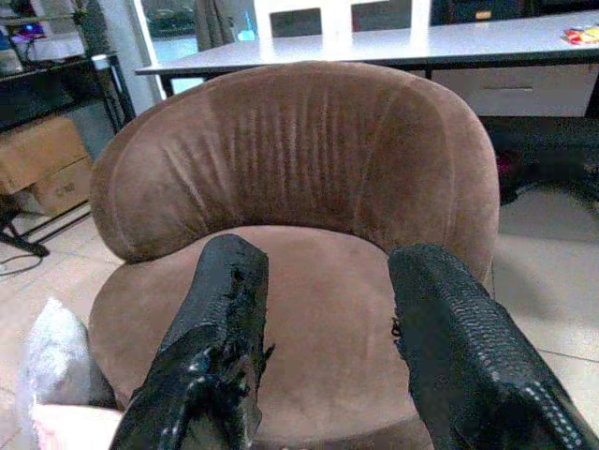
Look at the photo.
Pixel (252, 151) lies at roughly 36.3 inches from the camera.
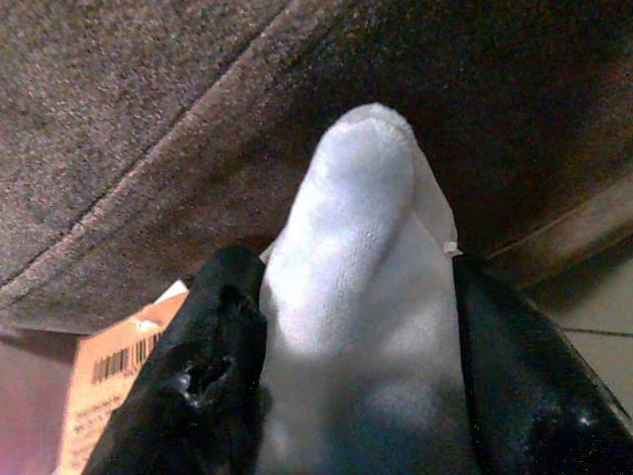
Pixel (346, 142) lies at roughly 2.9 inches from the camera.
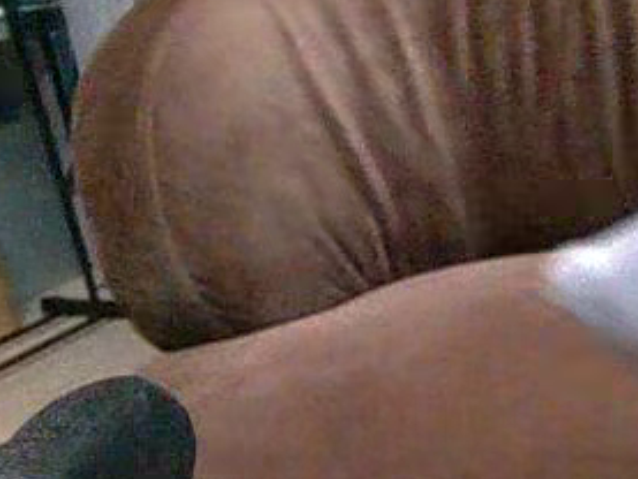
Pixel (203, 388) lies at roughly 25.1 inches from the camera.
